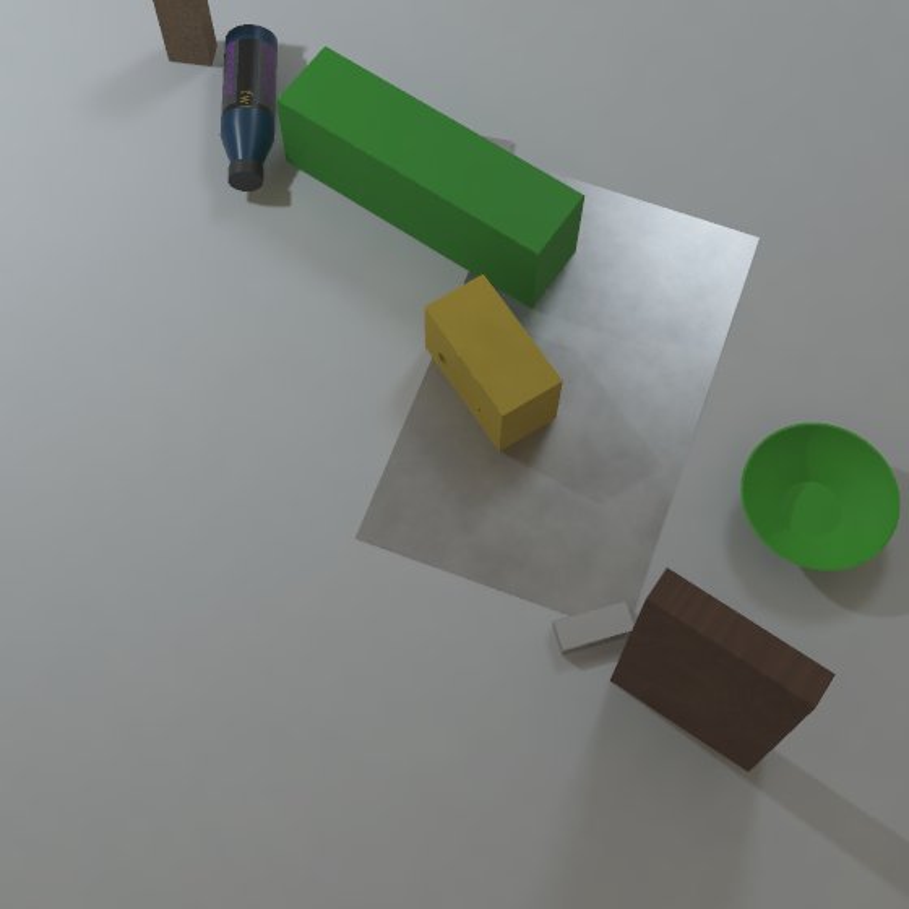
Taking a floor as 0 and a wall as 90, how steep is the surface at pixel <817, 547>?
around 35 deg

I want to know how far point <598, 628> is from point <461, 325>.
around 25.7 cm

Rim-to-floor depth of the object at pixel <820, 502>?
around 3.0 cm

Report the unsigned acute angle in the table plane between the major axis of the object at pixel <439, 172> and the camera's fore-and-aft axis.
around 57 deg

